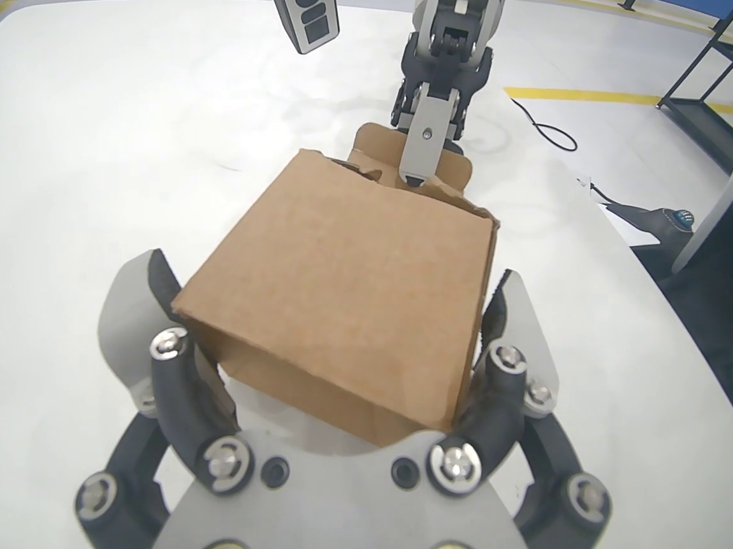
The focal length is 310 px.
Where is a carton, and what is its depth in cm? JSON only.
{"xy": [344, 299], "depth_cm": 8.9}
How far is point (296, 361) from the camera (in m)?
0.078
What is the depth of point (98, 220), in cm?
18.7
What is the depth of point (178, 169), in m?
0.218
